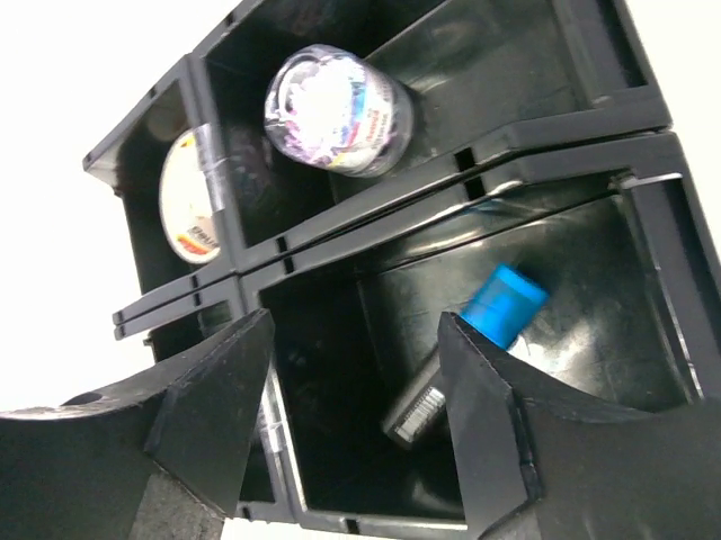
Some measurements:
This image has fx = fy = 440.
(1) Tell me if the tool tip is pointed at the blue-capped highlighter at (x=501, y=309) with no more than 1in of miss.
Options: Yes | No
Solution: No
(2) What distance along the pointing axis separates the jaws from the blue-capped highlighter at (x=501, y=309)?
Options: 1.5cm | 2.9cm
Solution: 2.9cm
